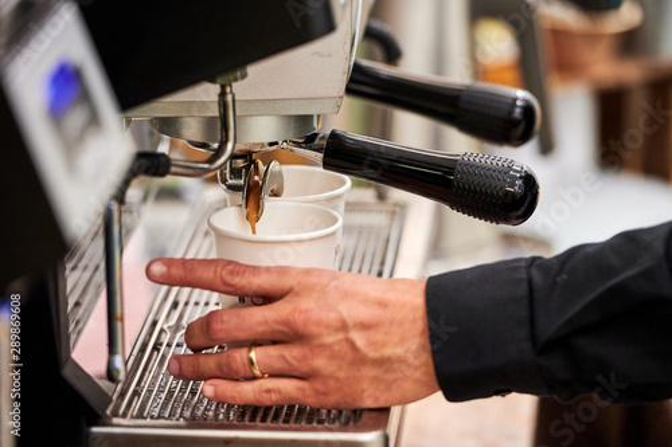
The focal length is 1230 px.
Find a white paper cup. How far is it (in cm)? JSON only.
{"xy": [277, 239], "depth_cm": 74.3}
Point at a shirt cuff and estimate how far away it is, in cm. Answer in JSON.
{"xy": [483, 332], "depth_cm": 74.4}
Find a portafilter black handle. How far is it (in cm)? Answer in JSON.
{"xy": [438, 176], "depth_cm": 74.2}
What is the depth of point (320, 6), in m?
0.605
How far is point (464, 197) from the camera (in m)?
0.735
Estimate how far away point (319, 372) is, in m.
0.732
